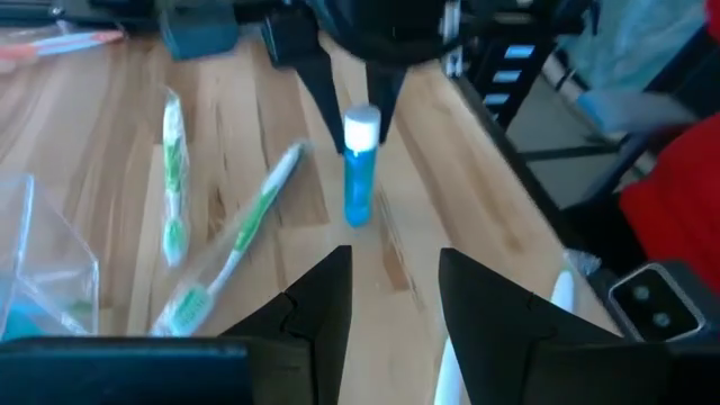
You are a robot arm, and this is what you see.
- Could you tell me how far to the left or right the small blue bottle near [361, 123] is from the fingers? Measure in cm. Reply in plain English.
- To line the gripper up with the small blue bottle near [361, 123], it needs to move 1.1 cm to the left.
- Left or right of the claw is the toothbrush near [183, 316]? Reply in plain English.
- Relative to my fingers, the toothbrush near [183, 316] is on my left.
- How much further along its pointing direction must the tool tip go to reach the level of the small blue bottle near [361, 123]? Measure in cm. Reply in plain English.
- Only counting the approach direction, the small blue bottle near [361, 123] is forward of the fingertip plane by 12.3 cm.
- would 4.8 cm of forward travel leave the gripper short of the toothbrush near [183, 316]
Answer yes or no.
- Yes
